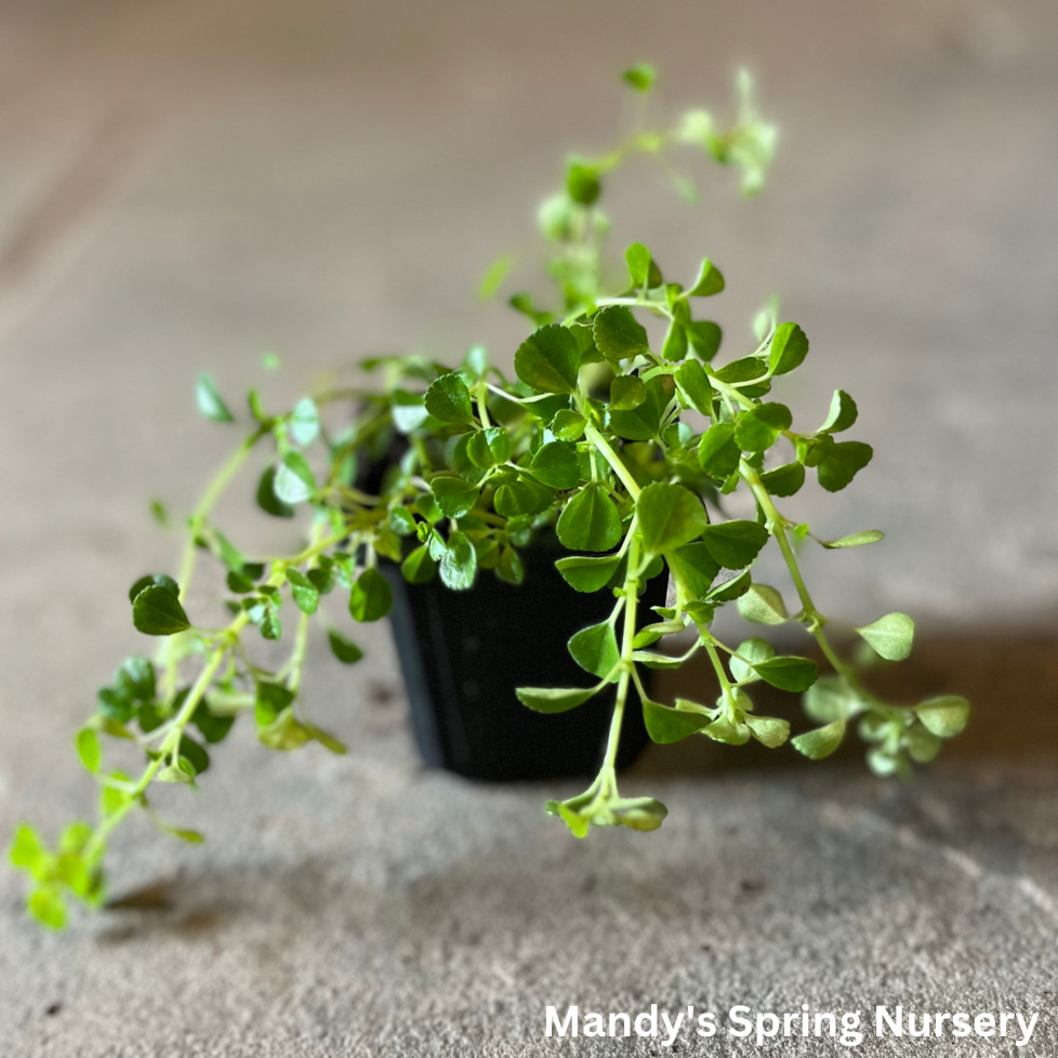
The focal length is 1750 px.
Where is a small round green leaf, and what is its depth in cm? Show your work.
Pixel: (554, 698)
Endpoints: (518, 699), (594, 696)
Apparent size = √((594 − 518)² + (699 − 696)²) = 76 px
Physical size ≈ 1.5 cm
Distance = focal length × physical size ÷ apparent size = 1750 × 1.5 ÷ 76 = 34.5 cm
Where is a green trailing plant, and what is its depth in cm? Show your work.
Pixel: (491, 496)
Endpoints: (17, 833), (842, 392)
Apparent size = √((842 − 17)² + (833 − 392)²) = 935 px
Physical size ≈ 20.8 cm
Distance = focal length × physical size ÷ apparent size = 1750 × 20.8 ÷ 935 = 38.9 cm
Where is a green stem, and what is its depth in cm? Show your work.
Pixel: (172, 737)
Endpoints: (90, 862), (246, 616)
Apparent size = √((246 − 90)² + (862 − 616)²) = 291 px
Physical size ≈ 6.6 cm
Distance = focal length × physical size ÷ apparent size = 1750 × 6.6 ÷ 291 = 39.7 cm
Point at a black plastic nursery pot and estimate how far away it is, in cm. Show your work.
Pixel: (499, 661)
Endpoints: (384, 570), (624, 767)
Apparent size = √((624 − 384)² + (767 − 570)²) = 310 px
Physical size ≈ 8.0 cm
Distance = focal length × physical size ÷ apparent size = 1750 × 8.0 ÷ 310 = 45.2 cm
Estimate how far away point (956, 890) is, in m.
0.432
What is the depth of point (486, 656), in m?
0.444
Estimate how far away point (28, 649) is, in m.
0.541
